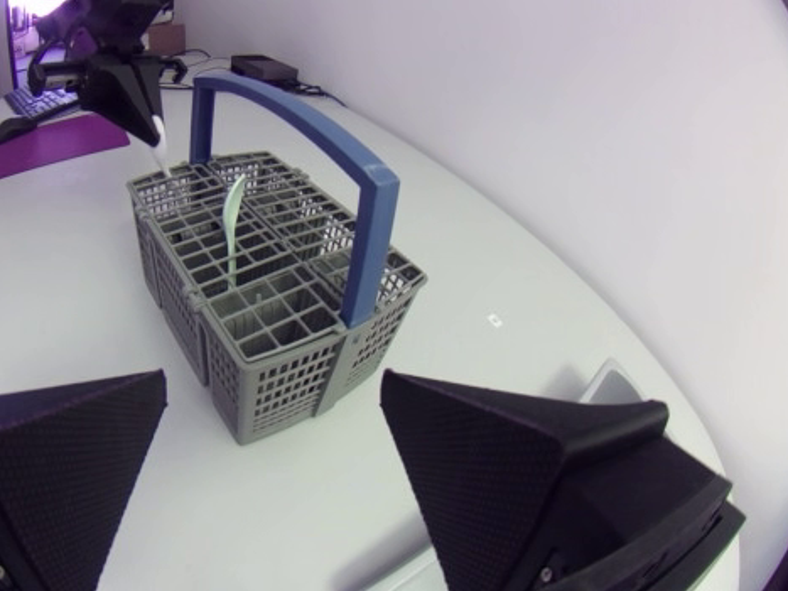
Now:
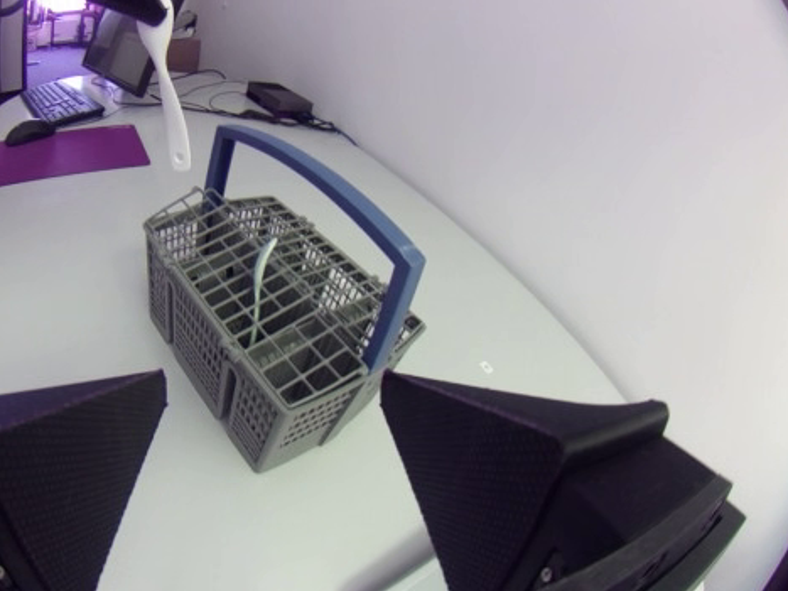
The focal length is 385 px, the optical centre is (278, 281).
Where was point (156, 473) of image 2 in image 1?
hidden
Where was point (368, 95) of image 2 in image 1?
[352, 54]
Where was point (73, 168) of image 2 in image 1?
[54, 157]
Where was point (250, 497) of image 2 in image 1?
[236, 473]
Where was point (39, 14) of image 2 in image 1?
[23, 20]
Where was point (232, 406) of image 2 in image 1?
[208, 368]
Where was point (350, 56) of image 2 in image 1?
[330, 18]
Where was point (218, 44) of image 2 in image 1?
[200, 23]
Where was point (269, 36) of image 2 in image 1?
[248, 9]
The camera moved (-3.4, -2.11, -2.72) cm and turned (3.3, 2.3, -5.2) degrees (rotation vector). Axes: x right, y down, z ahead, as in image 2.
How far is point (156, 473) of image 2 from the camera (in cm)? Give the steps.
Match in image 1: hidden, so can't triangulate
Depth by eye ≈ 27.3 cm
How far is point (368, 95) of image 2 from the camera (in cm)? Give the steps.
Match in image 1: (352, 54)
Lens distortion: too large to triangulate
Depth by eye ≈ 90.6 cm
